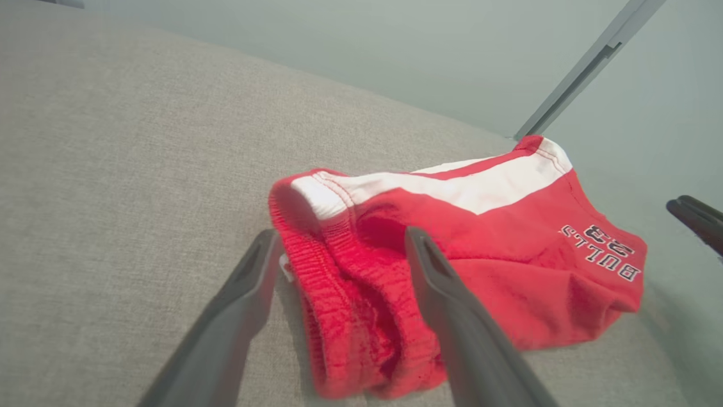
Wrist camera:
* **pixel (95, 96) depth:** 19.9 cm
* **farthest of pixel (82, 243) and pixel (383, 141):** Pixel (383, 141)
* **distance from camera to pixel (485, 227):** 18.7 cm
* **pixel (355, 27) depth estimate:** 59.8 cm
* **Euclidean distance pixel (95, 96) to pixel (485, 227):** 26.4 cm
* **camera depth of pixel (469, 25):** 61.1 cm
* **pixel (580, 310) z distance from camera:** 18.9 cm
